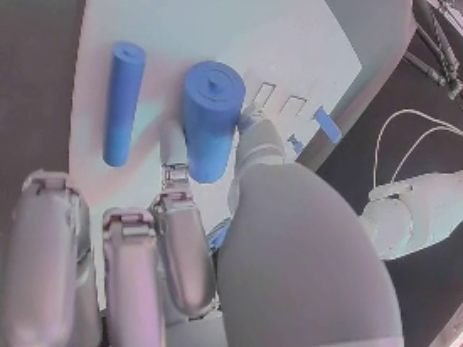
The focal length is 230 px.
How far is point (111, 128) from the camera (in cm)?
9.3
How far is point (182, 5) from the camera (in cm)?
8.7
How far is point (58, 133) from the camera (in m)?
0.092
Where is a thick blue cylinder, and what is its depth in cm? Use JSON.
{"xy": [127, 58], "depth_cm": 7.6}
